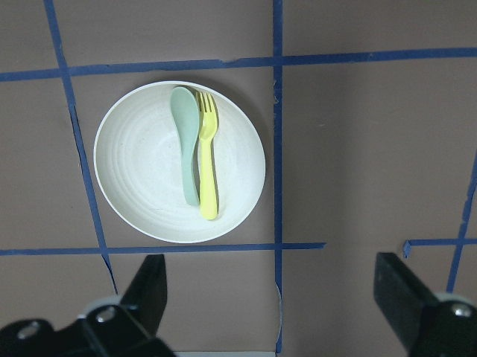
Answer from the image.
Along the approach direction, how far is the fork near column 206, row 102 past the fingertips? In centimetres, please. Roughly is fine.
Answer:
Looks like 25 centimetres.
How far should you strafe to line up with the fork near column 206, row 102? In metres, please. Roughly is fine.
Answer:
About 0.06 metres left.
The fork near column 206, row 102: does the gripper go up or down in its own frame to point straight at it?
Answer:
Go up.
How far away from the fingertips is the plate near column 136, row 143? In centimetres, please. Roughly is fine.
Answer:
It measures 31 centimetres.
